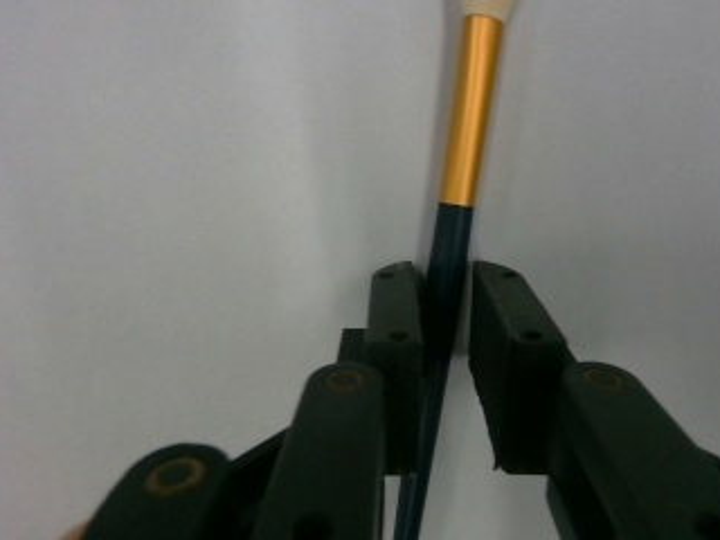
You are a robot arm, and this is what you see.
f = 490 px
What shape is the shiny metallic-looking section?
A slim, slightly tapered cylinder
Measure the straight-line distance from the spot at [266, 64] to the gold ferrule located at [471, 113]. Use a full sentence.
Taking depth into account, the spot at [266, 64] and the gold ferrule located at [471, 113] are 4.4cm apart.
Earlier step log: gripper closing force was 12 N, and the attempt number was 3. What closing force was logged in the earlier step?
The logged closing force was 12 N.
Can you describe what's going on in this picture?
A black two-jawed gripper is positioned around a slim brush-like object with a dark handle, a gold band and a pale tip that is partly cut off at the top. The object lies on a plain, pale surface. Nothing else stands out nearby.
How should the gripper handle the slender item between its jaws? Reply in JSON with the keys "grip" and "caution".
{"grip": "close the jaws gently around the dark handle", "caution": "avoid squeezing hard or pressing on the pale tip"}
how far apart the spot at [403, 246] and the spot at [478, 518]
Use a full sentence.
Taking depth into account, the spot at [403, 246] and the spot at [478, 518] are 7.0cm apart.
